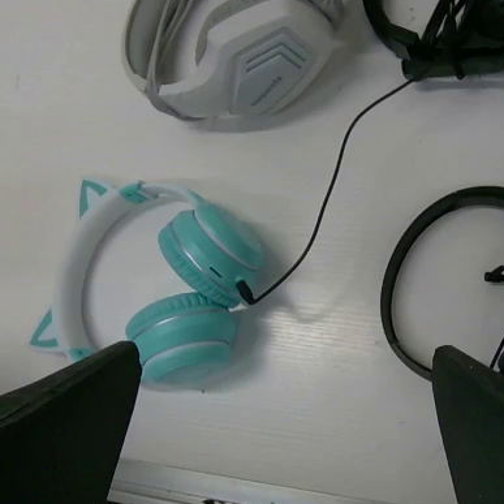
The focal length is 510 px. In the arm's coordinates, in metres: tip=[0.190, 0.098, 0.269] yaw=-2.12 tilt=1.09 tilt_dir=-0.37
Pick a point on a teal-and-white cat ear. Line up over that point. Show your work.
Teal-and-white cat ear: pixel (44, 341)
Where the gripper would land: (404, 375)
Error right in the image ≈ -0.341 m
Error up in the image ≈ 0.032 m
Image right, in the arm's axes = (cos(yaw), sin(yaw)) = (cos(-2.12), sin(-2.12)) = (-0.522, -0.853)
Image up, in the arm's axes = (-sin(yaw), cos(yaw)) = (0.853, -0.522)
Move = error right × image right + error up × image up = -0.341 × (-0.522, -0.853) + 0.032 × (0.853, -0.522) = (0.205, 0.274) m
Target = tip + move = (0.190, 0.098) + (0.205, 0.274) = (0.395, 0.372) m
Distance to move = √(0.205² + 0.274²) = 0.342 m
Lined up to begin with (within 0.02 m)? 0.342 ≥ 0.02, so no
